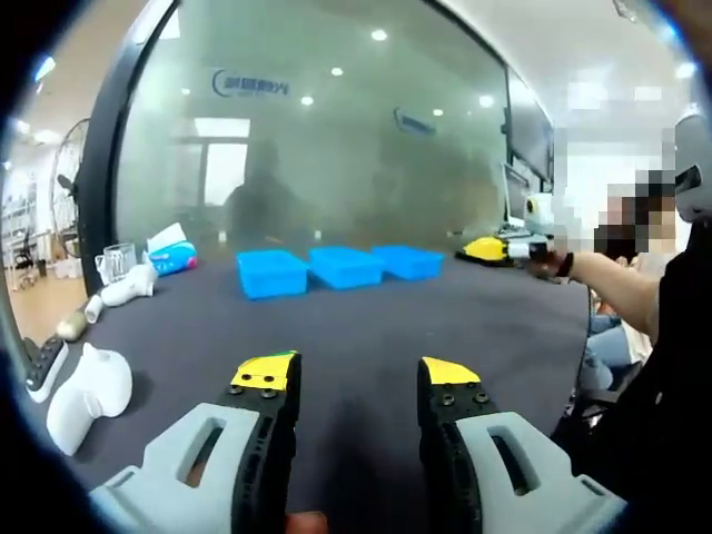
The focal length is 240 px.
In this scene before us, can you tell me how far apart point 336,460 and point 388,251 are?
58.6cm

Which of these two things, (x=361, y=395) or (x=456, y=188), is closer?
(x=361, y=395)

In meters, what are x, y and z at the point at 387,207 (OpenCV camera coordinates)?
(0.088, -0.191, 0.835)

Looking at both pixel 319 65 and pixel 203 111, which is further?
pixel 319 65

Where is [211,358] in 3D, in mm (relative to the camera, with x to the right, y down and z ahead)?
(-162, 105, 198)

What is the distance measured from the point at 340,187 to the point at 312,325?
52.7 cm

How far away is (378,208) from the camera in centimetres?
81.7

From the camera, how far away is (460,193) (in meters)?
1.03

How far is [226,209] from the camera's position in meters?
0.56

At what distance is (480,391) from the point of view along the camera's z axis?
7.4 centimetres

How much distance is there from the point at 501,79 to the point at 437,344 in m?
1.85

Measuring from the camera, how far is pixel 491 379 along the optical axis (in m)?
0.20

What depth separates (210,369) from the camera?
0.18 m

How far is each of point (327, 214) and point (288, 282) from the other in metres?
0.38

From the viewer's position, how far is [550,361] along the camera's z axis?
0.21m

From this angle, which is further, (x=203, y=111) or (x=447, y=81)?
(x=447, y=81)

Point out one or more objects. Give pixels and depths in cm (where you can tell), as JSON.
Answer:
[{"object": "blue pack", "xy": [174, 246], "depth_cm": 42.4}, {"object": "glass cup", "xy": [115, 257]}, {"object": "dark remote", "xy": [39, 366]}]

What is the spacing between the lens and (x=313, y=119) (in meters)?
0.62
